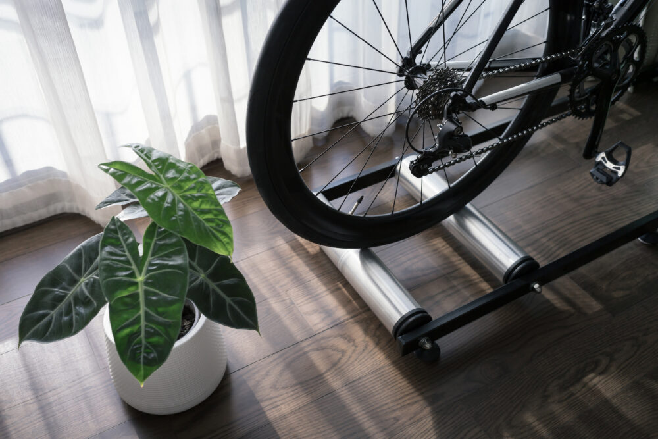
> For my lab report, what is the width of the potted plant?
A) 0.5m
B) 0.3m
B) 0.3m
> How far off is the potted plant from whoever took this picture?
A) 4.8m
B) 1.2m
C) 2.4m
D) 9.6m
B) 1.2m
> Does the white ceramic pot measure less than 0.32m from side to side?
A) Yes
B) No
A) Yes
